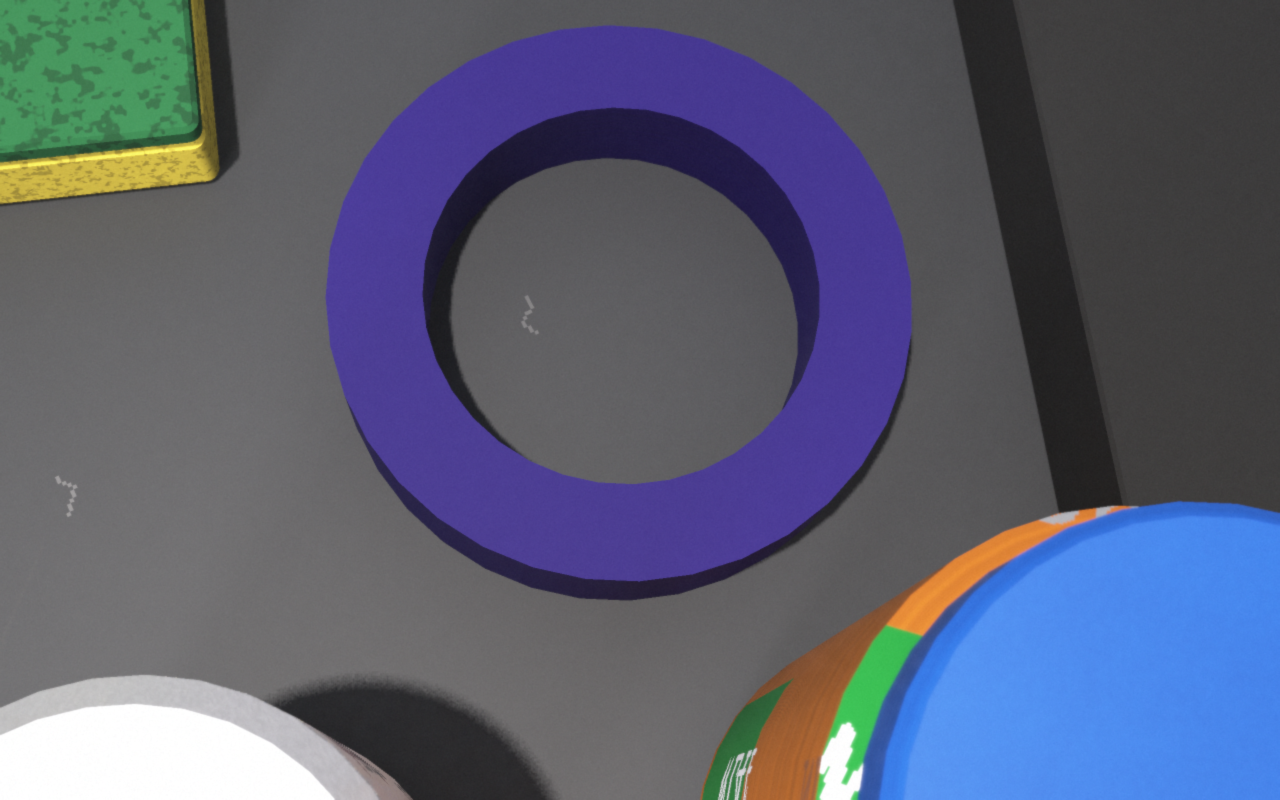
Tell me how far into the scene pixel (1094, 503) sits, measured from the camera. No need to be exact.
301 mm from the camera.
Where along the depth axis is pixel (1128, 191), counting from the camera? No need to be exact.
304 mm or so.
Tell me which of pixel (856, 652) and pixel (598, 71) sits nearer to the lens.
The closer one is pixel (856, 652).
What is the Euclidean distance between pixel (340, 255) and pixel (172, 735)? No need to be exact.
Estimated: 128 mm.
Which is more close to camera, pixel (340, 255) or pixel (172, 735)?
The nearer one is pixel (172, 735).
